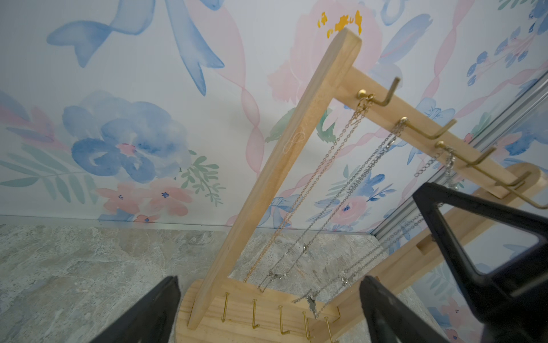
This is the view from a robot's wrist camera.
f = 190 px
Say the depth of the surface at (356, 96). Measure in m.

0.131 m

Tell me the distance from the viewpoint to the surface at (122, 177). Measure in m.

0.309 m

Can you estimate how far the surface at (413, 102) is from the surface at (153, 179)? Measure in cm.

52.4 cm

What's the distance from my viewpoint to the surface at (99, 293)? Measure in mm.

262 mm

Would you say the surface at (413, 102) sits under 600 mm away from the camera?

yes

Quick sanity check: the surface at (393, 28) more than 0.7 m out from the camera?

no

